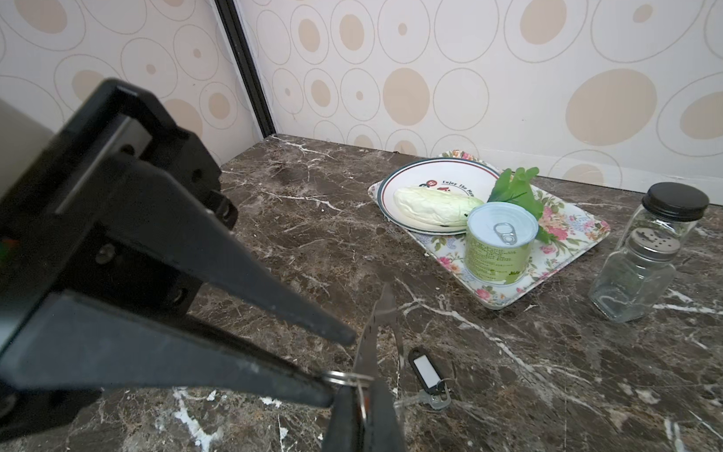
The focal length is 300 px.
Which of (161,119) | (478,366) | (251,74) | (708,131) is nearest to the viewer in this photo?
(161,119)

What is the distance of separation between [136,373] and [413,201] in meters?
0.383

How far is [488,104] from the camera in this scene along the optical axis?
0.530 m

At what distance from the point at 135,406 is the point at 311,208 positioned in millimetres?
340

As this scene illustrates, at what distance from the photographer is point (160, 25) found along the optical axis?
62.3 cm

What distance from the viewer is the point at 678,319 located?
0.960 feet

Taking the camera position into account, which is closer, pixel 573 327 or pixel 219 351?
pixel 219 351

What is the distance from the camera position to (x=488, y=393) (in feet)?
0.880

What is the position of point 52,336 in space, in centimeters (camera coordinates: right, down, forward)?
(-7.4, 2.5, 7.0)

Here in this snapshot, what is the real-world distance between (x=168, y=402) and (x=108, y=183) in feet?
1.050

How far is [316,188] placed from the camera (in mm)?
581

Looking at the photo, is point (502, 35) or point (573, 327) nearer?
point (573, 327)

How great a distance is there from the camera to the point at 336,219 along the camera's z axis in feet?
1.635

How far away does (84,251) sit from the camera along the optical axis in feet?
0.257

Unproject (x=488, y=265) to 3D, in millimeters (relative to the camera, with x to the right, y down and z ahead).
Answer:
(145, 42, 336)

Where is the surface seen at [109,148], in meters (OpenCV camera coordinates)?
(-0.078, -0.022, 0.092)

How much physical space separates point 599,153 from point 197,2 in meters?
0.854

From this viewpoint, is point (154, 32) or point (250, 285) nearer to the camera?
point (250, 285)

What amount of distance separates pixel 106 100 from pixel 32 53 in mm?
641

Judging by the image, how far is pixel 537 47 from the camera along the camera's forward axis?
0.449m

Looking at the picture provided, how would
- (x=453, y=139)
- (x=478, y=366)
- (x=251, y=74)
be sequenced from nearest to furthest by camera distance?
(x=478, y=366)
(x=453, y=139)
(x=251, y=74)

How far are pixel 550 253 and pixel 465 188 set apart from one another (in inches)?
6.32

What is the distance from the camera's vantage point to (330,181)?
0.596 m
